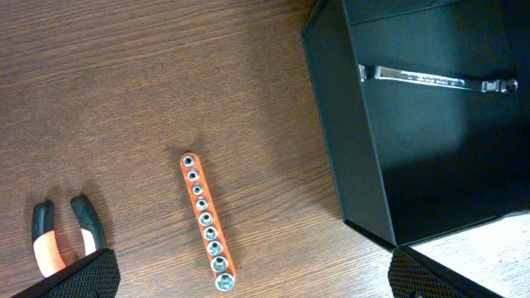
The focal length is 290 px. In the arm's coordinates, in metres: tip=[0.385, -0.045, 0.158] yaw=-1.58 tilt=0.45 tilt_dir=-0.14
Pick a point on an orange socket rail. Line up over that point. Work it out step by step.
Orange socket rail: pixel (222, 266)
Where the gripper would land: (243, 196)
Error right in the picture ≈ -0.017 m
Error up in the picture ≈ -0.056 m
Picture right, in the arm's axes = (cos(yaw), sin(yaw)) = (cos(-1.58), sin(-1.58)) = (-0.009, -1.000)
Picture up, in the arm's axes = (-sin(yaw), cos(yaw)) = (1.000, -0.009)
Move = error right · picture right + error up · picture up = -0.017 · (-0.009, -1.000) + (-0.056) · (1.000, -0.009) = (-0.056, 0.018) m
Goal = tip + move = (0.385, -0.045) + (-0.056, 0.018) = (0.329, -0.027) m
Distance to move = √((-0.056)² + 0.018²) = 0.059 m
Lined up before moving (within 0.02 m)? 0.059 ≥ 0.02, so no
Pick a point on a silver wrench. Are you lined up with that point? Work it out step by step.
Silver wrench: pixel (505, 85)
Where the gripper would land: (243, 196)
Error right in the picture ≈ 0.250 m
Error up in the picture ≈ 0.106 m
Picture right, in the arm's axes = (cos(yaw), sin(yaw)) = (cos(-1.58), sin(-1.58)) = (-0.009, -1.000)
Picture up, in the arm's axes = (-sin(yaw), cos(yaw)) = (1.000, -0.009)
Move = error right · picture right + error up · picture up = 0.250 · (-0.009, -1.000) + 0.106 · (1.000, -0.009) = (0.104, -0.251) m
Goal = tip + move = (0.385, -0.045) + (0.104, -0.251) = (0.489, -0.296) m
Distance to move = √(0.104² + (-0.251)²) = 0.272 m
Lined up (within 0.02 m)? 0.272 ≥ 0.02, so no
